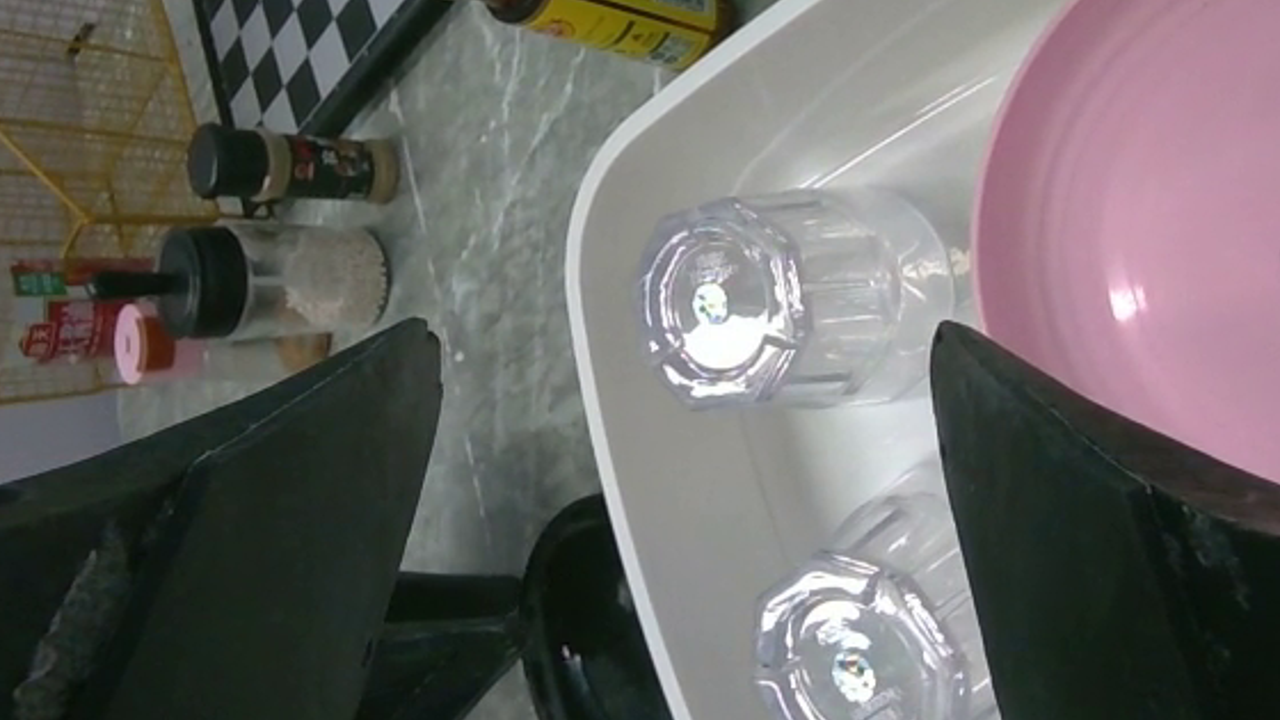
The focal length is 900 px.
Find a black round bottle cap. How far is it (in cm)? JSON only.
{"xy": [225, 156], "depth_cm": 46.2}
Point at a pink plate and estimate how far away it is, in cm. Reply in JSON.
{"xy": [1205, 220], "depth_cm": 25.8}
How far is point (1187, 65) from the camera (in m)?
0.260
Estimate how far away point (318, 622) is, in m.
0.103
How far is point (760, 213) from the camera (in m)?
0.271
